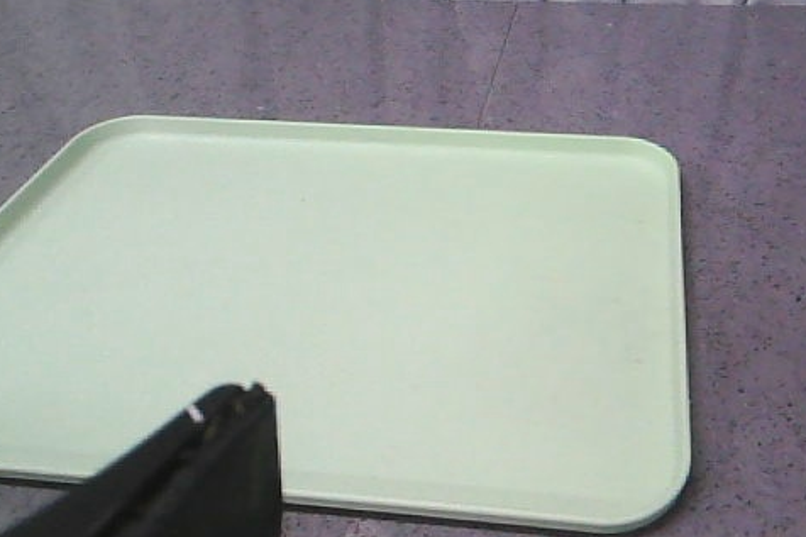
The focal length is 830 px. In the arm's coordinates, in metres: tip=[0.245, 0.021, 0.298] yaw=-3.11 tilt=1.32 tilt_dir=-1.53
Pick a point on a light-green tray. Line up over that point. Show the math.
Light-green tray: at (452, 304)
Going straight down, the gripper lands: below the picture
Gap right in the picture ≈ -0.052 m
Gap up in the picture ≈ 0.233 m
Picture right, in the arm's axes = (cos(yaw), sin(yaw)) = (cos(-3.11), sin(-3.11)) = (-1.000, -0.032)
Picture up, in the arm's axes = (-sin(yaw), cos(yaw)) = (0.032, -1.000)
Move = gap right × picture right + gap up × picture up = -0.052 × (-1.000, -0.032) + 0.233 × (0.032, -1.000) = (0.059, -0.231) m
New position = tip + move = (0.245, 0.021) + (0.059, -0.231) = (0.304, -0.210) m
Distance to move = √(0.059² + (-0.231)²) = 0.238 m
Lined up to begin with (within 0.02 m)? 0.238 ≥ 0.02, so no
